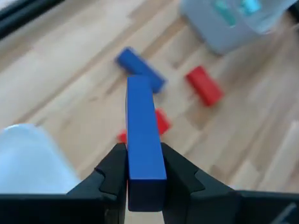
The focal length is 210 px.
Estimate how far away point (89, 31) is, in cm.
29.5
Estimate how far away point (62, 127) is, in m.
0.257
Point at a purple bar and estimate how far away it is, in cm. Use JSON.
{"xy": [142, 122], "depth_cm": 9.9}
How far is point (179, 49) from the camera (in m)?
0.338
